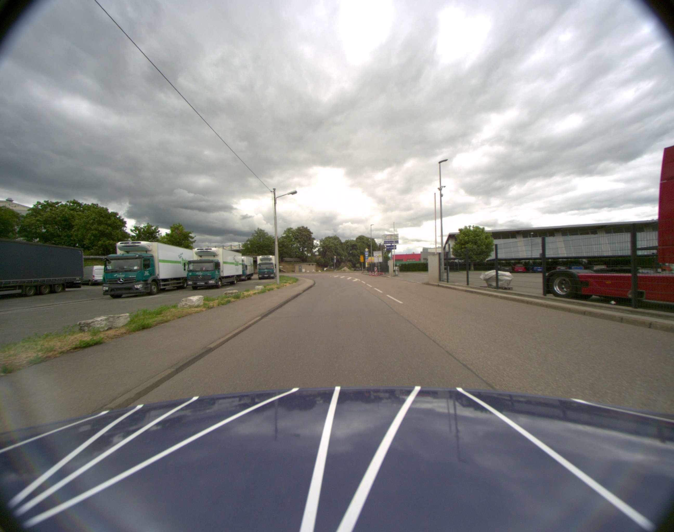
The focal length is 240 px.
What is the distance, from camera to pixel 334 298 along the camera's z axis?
13.2m

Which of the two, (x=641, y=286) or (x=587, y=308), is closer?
(x=641, y=286)

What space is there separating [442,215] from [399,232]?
46571 mm

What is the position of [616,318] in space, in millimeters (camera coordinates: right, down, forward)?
(6940, 1235, 5903)

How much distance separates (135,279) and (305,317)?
14435mm

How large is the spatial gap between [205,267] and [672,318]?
23897 mm

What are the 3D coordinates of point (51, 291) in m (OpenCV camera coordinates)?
(-22.91, 1.82, 18.92)

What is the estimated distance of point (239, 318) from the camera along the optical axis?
789cm

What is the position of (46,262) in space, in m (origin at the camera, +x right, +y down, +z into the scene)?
(-22.58, -0.46, 18.31)

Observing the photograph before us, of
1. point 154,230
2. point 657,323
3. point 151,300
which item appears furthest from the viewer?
point 154,230

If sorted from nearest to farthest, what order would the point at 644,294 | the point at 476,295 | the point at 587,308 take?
the point at 644,294 < the point at 587,308 < the point at 476,295

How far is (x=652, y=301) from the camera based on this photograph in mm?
5706

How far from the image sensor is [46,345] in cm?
493

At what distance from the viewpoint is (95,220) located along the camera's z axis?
3957 cm

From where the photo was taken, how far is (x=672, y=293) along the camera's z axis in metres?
5.35

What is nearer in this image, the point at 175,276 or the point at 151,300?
the point at 151,300

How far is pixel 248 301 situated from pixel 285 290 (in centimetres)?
646

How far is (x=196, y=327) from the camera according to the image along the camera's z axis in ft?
21.8

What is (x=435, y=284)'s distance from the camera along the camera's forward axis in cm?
1655

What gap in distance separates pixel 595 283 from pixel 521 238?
62183 mm

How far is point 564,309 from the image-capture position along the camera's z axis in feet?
23.3

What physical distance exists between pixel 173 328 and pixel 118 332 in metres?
1.11
